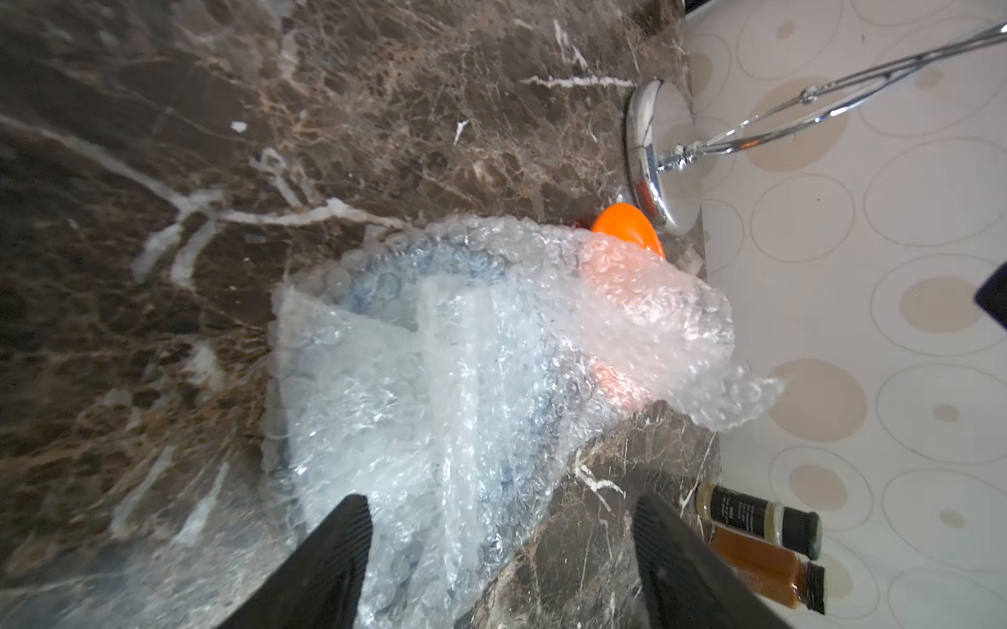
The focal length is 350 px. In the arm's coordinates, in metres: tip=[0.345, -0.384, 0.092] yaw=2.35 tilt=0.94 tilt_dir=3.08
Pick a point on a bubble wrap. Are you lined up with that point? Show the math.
Bubble wrap: at (393, 429)
Where the gripper would land, going straight down: (402, 470)
Offset right in the image ≈ -0.003 m
Offset up in the image ≈ 0.014 m
Image right, in the arm's axes = (cos(yaw), sin(yaw)) = (cos(2.35), sin(2.35)) = (-0.703, 0.711)
Image up, in the arm's axes = (-sin(yaw), cos(yaw)) = (-0.711, -0.703)
Move = offset right * image right + offset up * image up = -0.003 * (-0.703, 0.711) + 0.014 * (-0.711, -0.703) = (-0.008, -0.012) m
Target = tip + move = (0.345, -0.384) + (-0.008, -0.012) = (0.337, -0.396) m
Distance to move = sqrt((-0.008)^2 + (-0.012)^2) = 0.014 m
Lined up (within 0.02 m)? 0.014 < 0.02, so yes
